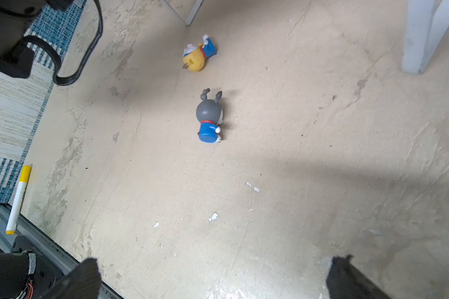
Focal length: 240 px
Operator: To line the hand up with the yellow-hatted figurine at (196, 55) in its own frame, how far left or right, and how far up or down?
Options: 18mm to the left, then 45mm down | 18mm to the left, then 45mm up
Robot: 18mm to the left, then 45mm up
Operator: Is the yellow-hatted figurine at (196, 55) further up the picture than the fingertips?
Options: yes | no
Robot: yes
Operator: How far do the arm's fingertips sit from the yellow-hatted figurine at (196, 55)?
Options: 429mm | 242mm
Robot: 242mm
